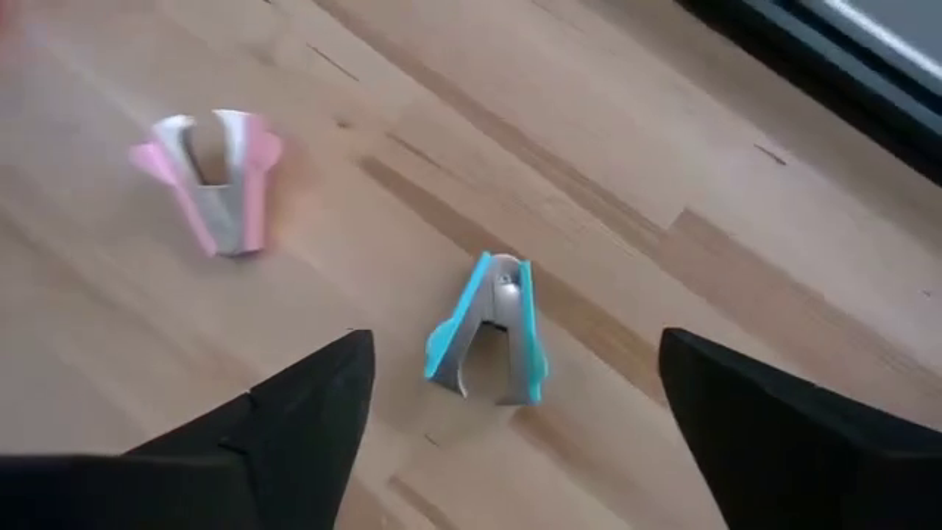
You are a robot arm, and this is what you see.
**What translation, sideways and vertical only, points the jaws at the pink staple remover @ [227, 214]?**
left: 11.2 cm and up: 0.8 cm

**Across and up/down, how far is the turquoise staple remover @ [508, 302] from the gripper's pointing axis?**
right: 0.1 cm and down: 2.1 cm

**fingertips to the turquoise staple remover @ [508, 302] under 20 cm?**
yes

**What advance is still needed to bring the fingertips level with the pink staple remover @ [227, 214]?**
9.0 cm

